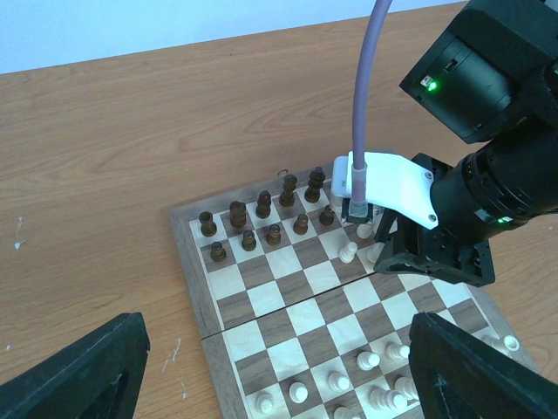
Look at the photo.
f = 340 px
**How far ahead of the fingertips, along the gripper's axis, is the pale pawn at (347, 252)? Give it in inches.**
Still 8.8 inches.

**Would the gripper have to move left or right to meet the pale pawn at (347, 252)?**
I'd say right.

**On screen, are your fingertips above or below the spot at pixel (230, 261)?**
In the image, the fingertips are below the spot at pixel (230, 261).

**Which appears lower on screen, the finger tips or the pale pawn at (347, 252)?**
In the 2D image, the finger tips appear lower than the pale pawn at (347, 252).

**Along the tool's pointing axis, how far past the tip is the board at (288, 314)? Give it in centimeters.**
Around 18.4 centimeters to go.

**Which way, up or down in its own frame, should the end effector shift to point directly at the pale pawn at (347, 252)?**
Move down.

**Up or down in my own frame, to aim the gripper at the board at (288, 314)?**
Move the gripper down.

